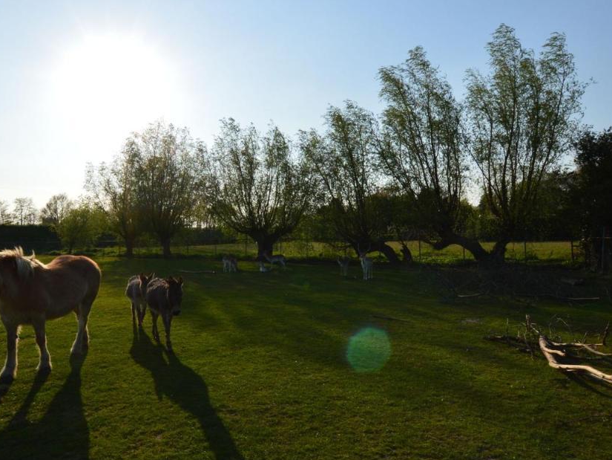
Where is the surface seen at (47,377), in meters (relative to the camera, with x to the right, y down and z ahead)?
(-4.55, 2.58, 7.01)

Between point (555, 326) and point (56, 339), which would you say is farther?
point (555, 326)

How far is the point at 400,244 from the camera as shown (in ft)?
143

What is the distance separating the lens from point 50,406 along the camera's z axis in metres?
5.75

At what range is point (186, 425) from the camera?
5.33 meters

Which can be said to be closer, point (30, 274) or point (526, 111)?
point (30, 274)

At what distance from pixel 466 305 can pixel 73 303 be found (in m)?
13.1

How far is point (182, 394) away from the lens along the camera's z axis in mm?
6424

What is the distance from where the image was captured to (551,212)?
3059 centimetres

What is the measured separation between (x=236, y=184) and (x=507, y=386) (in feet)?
114

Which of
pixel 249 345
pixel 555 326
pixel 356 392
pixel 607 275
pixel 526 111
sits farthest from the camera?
pixel 526 111

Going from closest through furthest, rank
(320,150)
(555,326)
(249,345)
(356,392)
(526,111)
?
(356,392) < (249,345) < (555,326) < (526,111) < (320,150)

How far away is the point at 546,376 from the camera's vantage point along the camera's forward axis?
7.93 metres

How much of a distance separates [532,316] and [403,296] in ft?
18.3

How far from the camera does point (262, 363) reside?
821 cm

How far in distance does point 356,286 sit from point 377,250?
53.1 feet

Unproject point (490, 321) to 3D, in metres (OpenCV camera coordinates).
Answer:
(5.24, 2.65, 12.97)

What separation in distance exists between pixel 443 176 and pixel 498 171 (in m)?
3.41

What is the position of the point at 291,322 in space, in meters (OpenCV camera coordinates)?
(-0.45, 2.67, 12.27)

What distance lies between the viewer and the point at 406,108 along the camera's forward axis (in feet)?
107

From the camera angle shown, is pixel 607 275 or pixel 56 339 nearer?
pixel 56 339

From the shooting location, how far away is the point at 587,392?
718cm

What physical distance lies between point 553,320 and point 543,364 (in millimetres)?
4850
